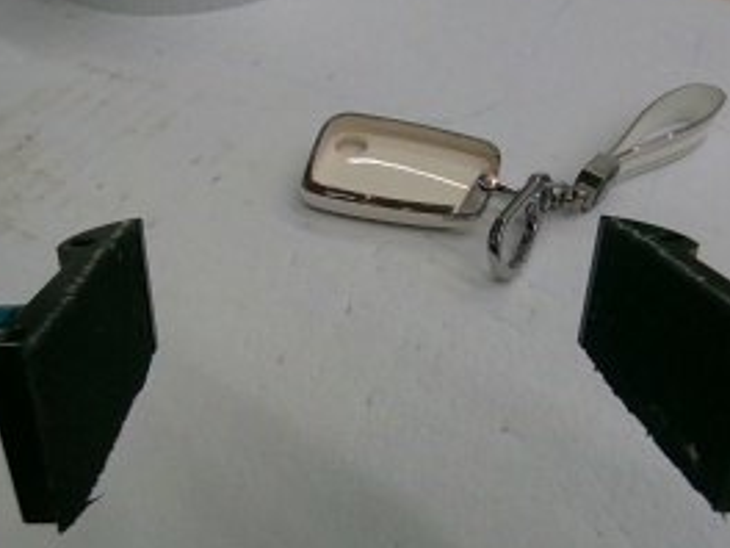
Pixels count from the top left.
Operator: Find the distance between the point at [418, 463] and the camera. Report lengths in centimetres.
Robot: 15.8cm.
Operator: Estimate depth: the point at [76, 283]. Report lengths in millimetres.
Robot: 82mm.
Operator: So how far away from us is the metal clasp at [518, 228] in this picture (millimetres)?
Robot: 206mm.
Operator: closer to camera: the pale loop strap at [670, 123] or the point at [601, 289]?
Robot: The point at [601, 289].
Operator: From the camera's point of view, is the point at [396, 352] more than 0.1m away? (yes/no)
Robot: Yes.
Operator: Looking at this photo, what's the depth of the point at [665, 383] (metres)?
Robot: 0.092m.
